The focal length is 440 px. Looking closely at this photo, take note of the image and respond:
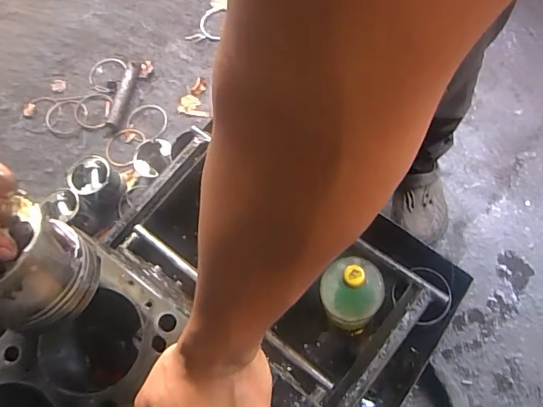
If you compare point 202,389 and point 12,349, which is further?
point 12,349

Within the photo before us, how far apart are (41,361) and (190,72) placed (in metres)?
0.888

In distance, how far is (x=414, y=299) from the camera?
27.94 inches

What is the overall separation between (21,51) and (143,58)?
323 millimetres

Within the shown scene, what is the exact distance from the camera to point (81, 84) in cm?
121.5

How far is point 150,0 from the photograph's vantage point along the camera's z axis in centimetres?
127.4

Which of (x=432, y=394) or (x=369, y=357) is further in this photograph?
(x=432, y=394)

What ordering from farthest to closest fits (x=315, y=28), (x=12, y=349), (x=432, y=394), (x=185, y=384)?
(x=432, y=394) → (x=12, y=349) → (x=185, y=384) → (x=315, y=28)

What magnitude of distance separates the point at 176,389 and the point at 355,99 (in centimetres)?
28.5

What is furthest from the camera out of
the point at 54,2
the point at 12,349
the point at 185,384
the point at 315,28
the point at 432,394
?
the point at 54,2

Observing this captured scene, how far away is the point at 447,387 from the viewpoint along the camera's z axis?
2.550 ft

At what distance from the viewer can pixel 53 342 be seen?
0.420 meters

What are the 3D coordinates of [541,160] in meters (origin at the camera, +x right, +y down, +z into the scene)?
(0.604, -0.095, 0.952)

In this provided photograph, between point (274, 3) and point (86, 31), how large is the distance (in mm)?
1285

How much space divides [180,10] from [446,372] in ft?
3.588

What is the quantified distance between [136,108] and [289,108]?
107.8 cm

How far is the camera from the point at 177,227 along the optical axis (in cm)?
108.2

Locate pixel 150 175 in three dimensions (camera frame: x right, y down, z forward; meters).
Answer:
(-0.253, -0.054, 0.991)

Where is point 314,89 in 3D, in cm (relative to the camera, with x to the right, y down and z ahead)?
(1.4, -3.3, 13.6)

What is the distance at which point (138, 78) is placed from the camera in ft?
3.902

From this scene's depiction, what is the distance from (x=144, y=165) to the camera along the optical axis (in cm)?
99.0

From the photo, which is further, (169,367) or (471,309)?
(471,309)

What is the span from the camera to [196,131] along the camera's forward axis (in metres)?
0.896
